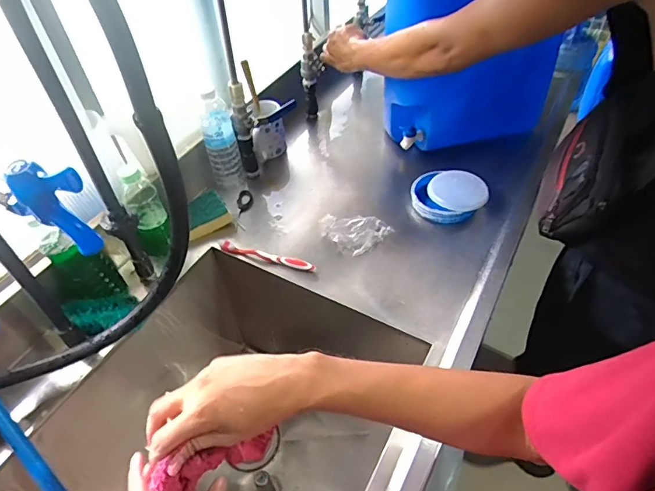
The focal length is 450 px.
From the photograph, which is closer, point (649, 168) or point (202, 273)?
point (649, 168)

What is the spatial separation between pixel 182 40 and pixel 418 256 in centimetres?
66.3

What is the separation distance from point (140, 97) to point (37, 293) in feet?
1.108

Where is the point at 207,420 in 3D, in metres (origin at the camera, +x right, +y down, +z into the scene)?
(-0.096, 0.140, 0.357)

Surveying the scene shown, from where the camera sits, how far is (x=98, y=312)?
2.229 ft

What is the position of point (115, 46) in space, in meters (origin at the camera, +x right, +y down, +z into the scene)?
(-0.174, -0.163, 0.364)

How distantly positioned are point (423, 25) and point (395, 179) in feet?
1.055

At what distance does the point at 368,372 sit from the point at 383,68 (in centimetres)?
58.8

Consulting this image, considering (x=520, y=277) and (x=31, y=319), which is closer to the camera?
(x=31, y=319)

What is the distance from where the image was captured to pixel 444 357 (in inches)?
25.58

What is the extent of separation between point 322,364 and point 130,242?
1.416 feet

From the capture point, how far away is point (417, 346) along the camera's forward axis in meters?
0.699

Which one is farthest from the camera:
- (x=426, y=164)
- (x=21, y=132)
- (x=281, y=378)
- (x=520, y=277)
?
(x=520, y=277)

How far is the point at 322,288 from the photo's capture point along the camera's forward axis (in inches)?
28.72

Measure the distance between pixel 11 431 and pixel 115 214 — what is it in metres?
0.308

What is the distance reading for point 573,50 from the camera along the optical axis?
2197mm

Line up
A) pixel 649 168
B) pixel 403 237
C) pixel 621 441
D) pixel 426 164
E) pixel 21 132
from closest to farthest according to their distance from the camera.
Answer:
pixel 621 441 < pixel 649 168 < pixel 21 132 < pixel 403 237 < pixel 426 164

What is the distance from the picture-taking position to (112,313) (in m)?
0.676

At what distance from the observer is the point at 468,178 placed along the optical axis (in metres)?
0.849

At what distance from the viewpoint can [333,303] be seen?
0.725 metres

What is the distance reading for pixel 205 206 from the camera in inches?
32.45

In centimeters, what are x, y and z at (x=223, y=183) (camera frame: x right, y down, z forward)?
(-21.2, -12.5, 90.8)
